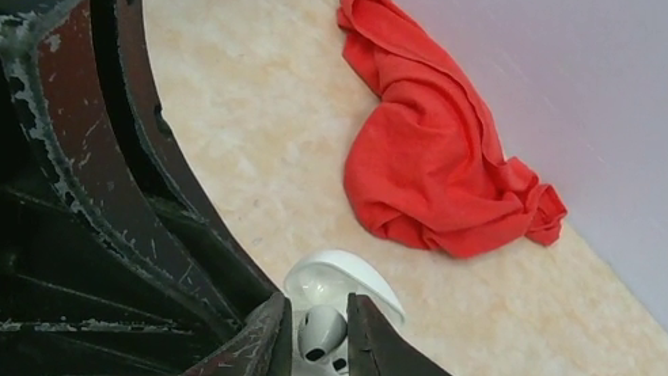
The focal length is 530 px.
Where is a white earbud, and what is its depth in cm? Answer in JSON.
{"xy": [322, 334], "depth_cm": 15.2}
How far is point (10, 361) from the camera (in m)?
0.130
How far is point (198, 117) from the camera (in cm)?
48.7
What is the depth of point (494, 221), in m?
0.559
